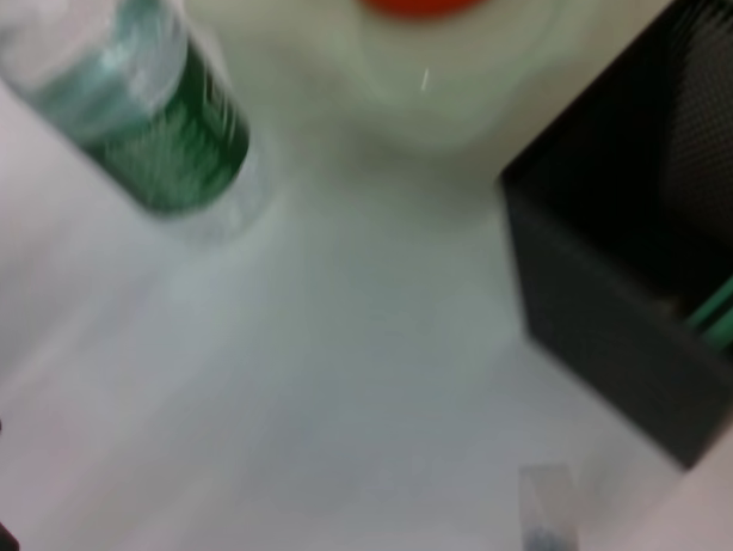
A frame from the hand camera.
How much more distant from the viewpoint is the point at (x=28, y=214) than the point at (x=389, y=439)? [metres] 0.092
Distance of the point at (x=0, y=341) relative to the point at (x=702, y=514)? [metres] 0.296
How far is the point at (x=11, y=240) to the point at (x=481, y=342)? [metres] 0.235
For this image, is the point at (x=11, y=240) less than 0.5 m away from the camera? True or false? True
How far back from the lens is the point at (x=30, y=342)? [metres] 0.329
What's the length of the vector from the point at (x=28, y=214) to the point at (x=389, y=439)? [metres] 0.218
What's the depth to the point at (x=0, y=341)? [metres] 0.334
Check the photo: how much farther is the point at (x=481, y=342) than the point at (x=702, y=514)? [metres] 0.041
